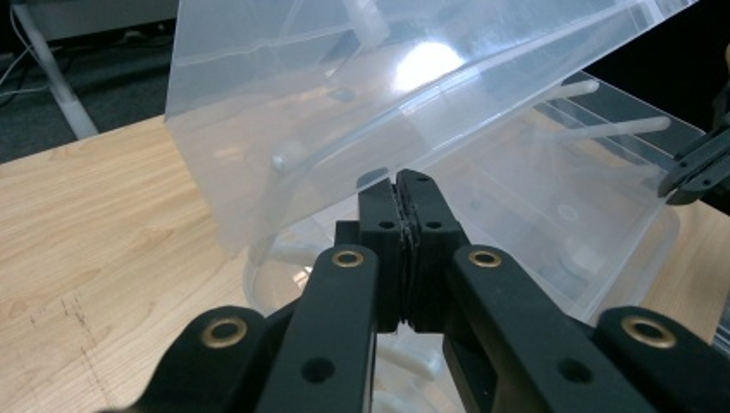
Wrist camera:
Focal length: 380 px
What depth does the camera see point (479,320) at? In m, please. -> 0.065 m
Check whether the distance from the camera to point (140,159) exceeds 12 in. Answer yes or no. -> yes
